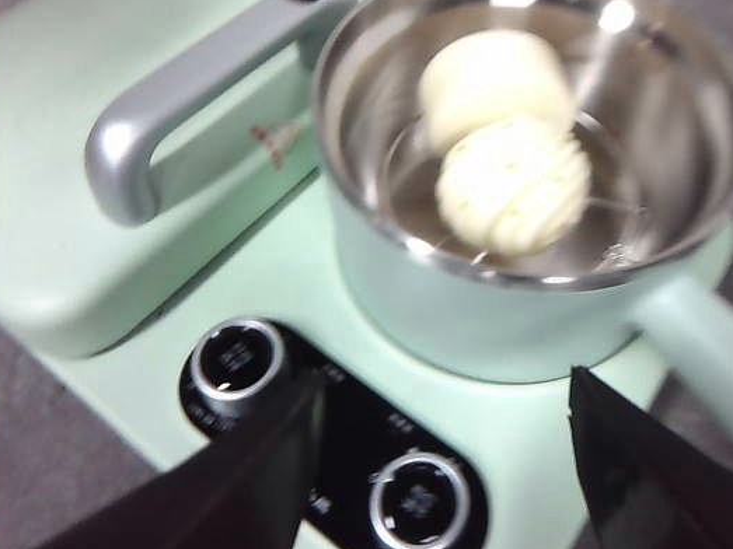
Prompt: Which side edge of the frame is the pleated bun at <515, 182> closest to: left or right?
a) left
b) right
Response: b)

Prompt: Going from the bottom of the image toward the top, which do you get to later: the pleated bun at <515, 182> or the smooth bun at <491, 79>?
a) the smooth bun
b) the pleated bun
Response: a)

